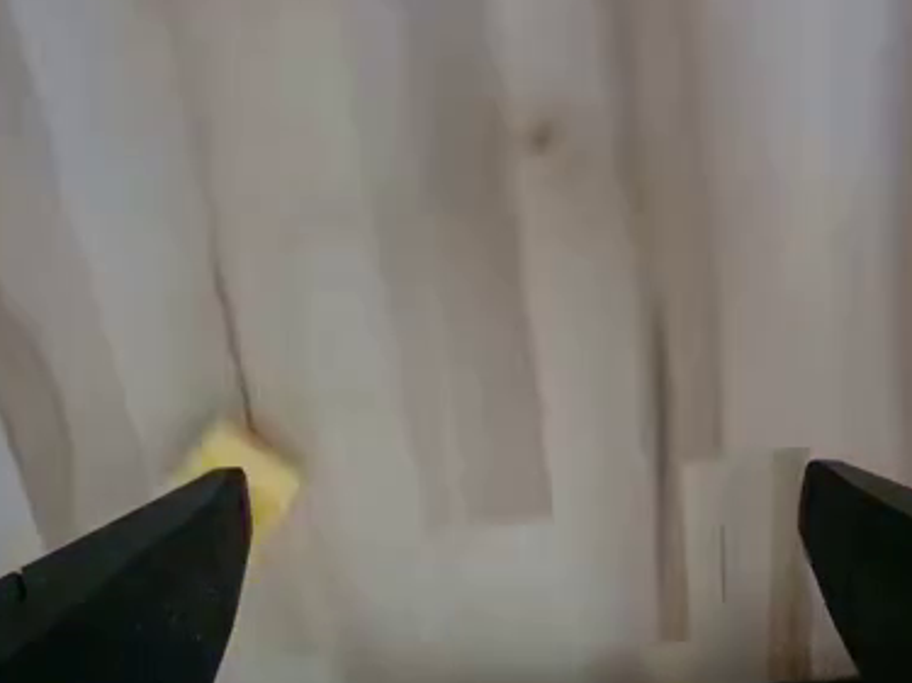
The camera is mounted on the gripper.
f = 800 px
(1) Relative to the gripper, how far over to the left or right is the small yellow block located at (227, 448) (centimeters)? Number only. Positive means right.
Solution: -8.9
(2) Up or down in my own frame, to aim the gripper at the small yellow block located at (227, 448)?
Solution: down
